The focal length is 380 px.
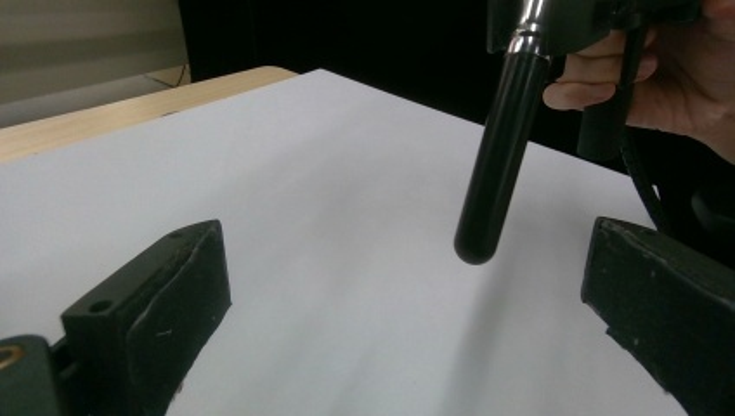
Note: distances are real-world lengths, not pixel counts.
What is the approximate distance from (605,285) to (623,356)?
215mm

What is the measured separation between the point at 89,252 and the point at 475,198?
23.9 cm

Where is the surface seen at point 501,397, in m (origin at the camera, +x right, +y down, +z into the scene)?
(0.074, 0.105, 0.206)

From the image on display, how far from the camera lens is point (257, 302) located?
0.748ft

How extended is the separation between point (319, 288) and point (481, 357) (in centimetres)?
10.8

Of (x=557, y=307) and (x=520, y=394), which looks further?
(x=557, y=307)

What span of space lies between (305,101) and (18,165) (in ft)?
0.96

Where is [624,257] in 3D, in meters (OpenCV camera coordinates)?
(0.052, 0.010, 0.076)

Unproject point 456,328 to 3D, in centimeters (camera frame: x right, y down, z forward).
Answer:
(5.6, 7.7, 23.9)

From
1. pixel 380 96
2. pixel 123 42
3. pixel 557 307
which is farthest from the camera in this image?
pixel 123 42

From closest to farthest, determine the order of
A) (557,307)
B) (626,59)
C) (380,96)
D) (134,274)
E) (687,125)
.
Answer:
(134,274) → (626,59) → (687,125) → (557,307) → (380,96)

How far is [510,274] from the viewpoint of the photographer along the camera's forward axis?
289mm

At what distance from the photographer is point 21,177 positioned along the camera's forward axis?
0.28 metres

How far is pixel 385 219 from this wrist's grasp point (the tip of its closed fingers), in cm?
20.3

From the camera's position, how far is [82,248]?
0.775ft

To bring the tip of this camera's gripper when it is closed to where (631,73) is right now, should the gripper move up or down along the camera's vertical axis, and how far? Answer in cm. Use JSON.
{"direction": "up", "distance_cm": 7.0}

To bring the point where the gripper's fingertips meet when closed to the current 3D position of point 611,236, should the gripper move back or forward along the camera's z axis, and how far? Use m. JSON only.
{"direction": "back", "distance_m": 0.034}

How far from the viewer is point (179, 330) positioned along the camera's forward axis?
0.07 meters

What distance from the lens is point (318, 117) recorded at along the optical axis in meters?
0.46

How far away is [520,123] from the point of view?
133 millimetres

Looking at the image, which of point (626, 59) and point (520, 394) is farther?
point (520, 394)

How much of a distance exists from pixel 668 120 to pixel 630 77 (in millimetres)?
62

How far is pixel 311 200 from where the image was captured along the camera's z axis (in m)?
0.32

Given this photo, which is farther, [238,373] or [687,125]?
[687,125]

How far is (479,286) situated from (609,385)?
94mm

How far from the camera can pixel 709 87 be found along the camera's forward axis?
0.20 meters

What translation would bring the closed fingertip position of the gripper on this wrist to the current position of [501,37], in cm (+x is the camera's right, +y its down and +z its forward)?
(4.0, -7.1, 2.6)
